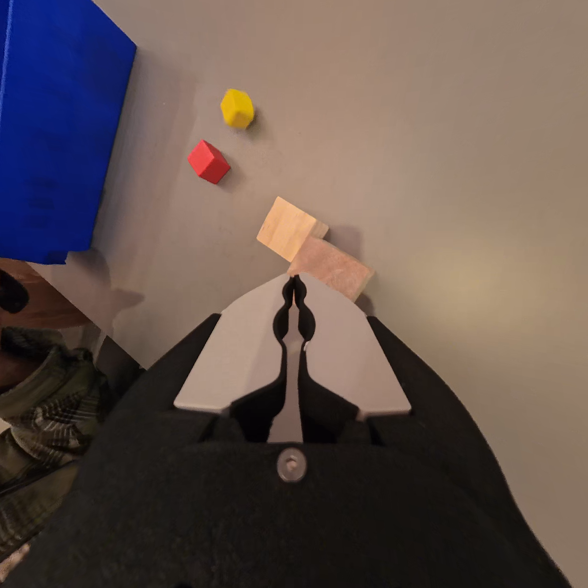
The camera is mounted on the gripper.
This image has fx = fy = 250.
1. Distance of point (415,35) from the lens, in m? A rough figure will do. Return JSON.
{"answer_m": 0.18}
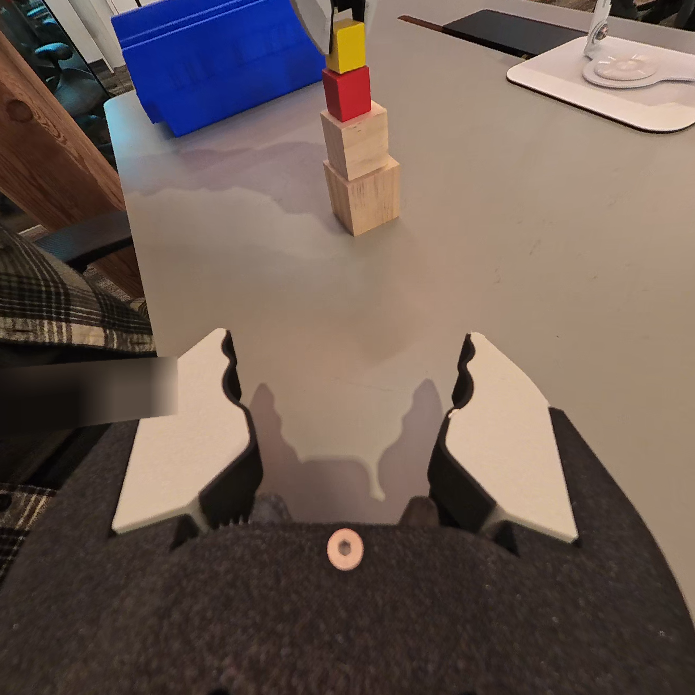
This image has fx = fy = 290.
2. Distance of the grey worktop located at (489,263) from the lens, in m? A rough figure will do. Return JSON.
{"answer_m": 0.24}
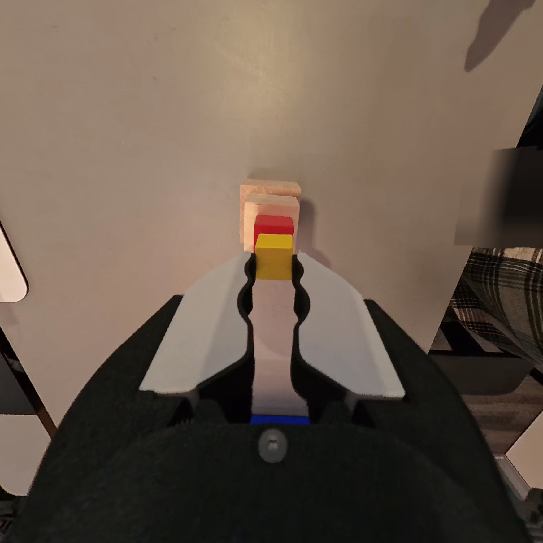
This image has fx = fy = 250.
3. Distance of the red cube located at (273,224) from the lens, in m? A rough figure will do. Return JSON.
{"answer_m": 0.15}
